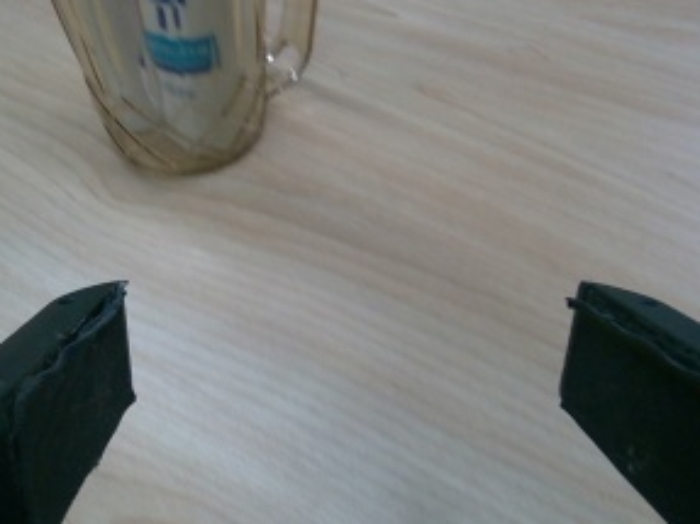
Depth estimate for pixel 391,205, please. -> 217 mm
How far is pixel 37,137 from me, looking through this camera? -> 227 mm
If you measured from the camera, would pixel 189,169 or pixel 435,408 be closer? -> Pixel 435,408
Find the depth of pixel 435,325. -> 186 mm
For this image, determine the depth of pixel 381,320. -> 186 mm
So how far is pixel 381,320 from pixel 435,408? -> 35 mm
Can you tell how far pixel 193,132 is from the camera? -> 214 mm
